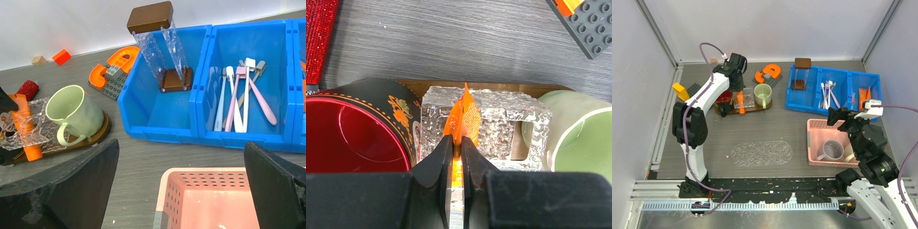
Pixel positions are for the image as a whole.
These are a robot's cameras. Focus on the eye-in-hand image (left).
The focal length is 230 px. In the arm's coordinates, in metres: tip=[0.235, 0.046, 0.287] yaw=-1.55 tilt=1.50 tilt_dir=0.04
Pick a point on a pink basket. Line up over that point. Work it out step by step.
Pink basket: pixel (213, 210)
Where the gripper would land: (227, 227)
Error right in the image: about -0.021 m
Error up in the image: about 0.028 m
Image right, in the arm's axes = (cos(yaw), sin(yaw)) = (cos(-1.55), sin(-1.55)) = (0.021, -1.000)
Image up, in the arm's axes = (-sin(yaw), cos(yaw)) = (1.000, 0.021)
Move = error right * image right + error up * image up = -0.021 * (0.021, -1.000) + 0.028 * (1.000, 0.021) = (0.028, 0.022) m
Goal = tip + move = (0.235, 0.046) + (0.028, 0.022) = (0.263, 0.068) m
Distance to move = sqrt(0.028^2 + 0.022^2) = 0.036 m
Lined up before the move (within 0.02 m)? 0.036 >= 0.02, so no
